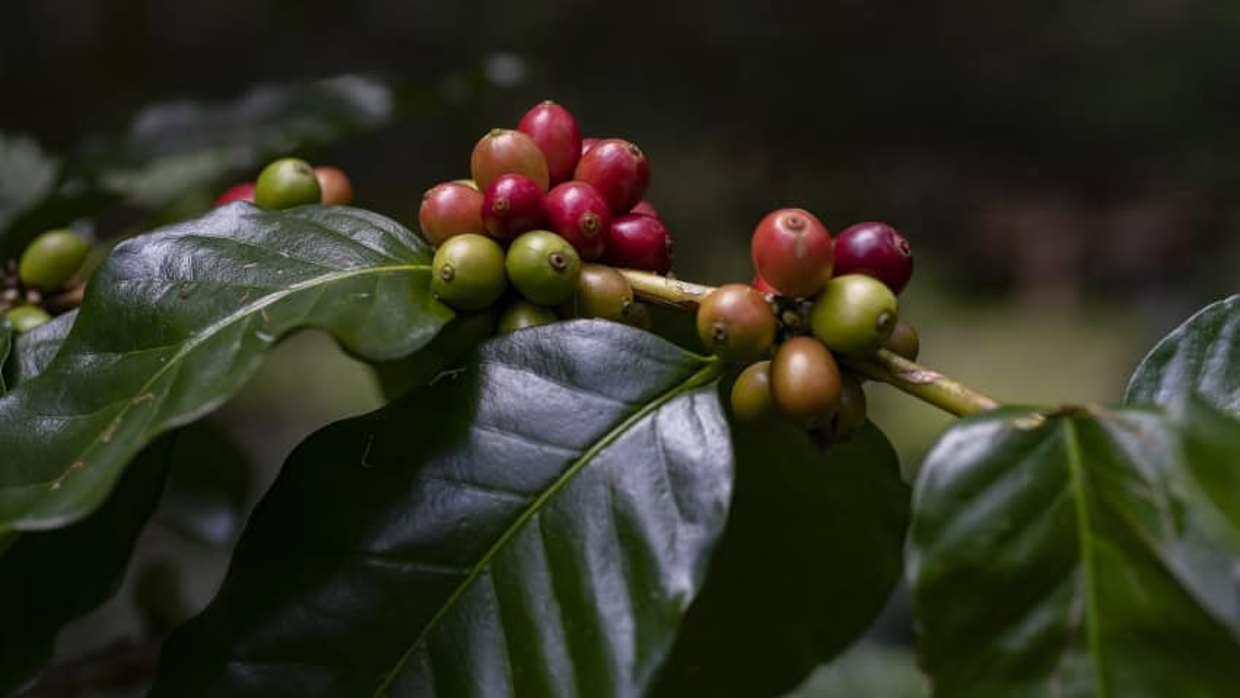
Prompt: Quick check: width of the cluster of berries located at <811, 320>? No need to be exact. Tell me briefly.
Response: Approximately 4 centimetres.

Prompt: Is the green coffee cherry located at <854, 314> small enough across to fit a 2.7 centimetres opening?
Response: yes

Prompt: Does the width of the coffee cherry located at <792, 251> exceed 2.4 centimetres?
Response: no

